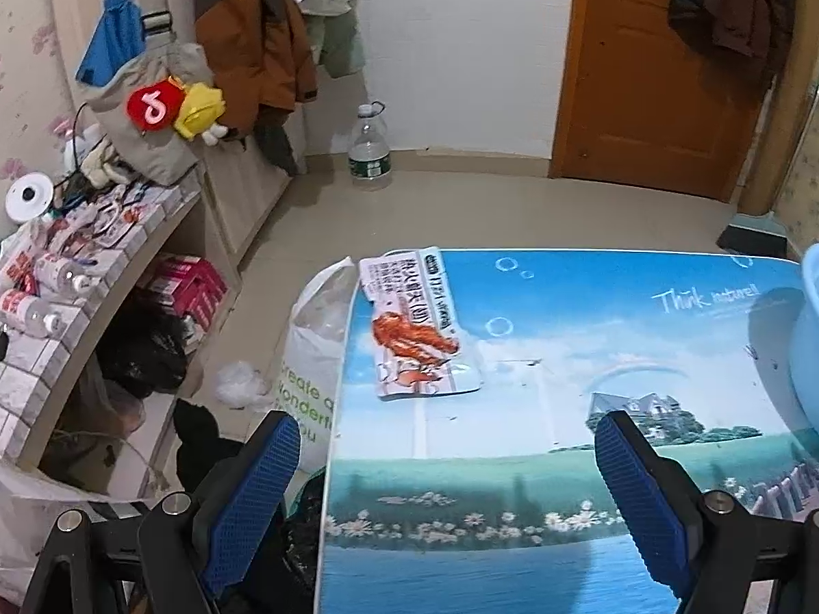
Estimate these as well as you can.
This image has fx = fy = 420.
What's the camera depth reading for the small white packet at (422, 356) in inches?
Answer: ~11.6 in.
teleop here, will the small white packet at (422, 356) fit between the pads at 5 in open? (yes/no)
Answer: Yes.
